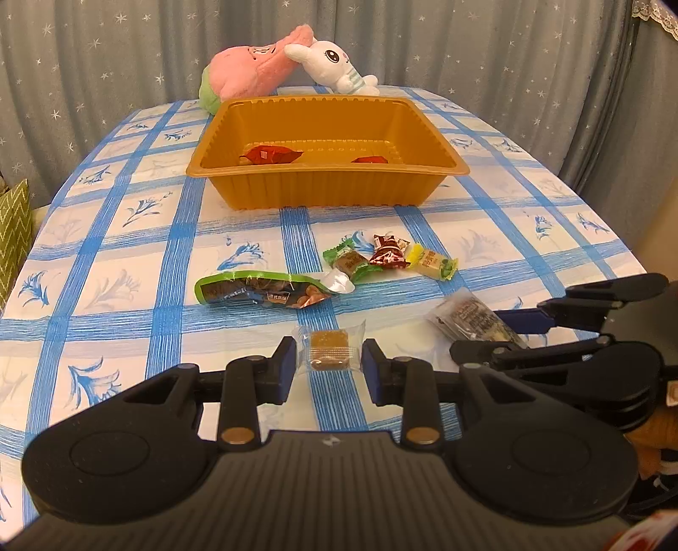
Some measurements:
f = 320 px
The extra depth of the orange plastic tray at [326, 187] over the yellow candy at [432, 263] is 1.6 inches.
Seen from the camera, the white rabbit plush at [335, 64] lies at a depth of 18.5 inches.
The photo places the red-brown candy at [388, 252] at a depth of 10.2 inches.
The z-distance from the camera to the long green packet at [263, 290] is 8.6 inches.
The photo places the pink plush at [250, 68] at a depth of 18.0 inches.
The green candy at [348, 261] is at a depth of 10.0 inches.
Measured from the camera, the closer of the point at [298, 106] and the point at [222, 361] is the point at [222, 361].
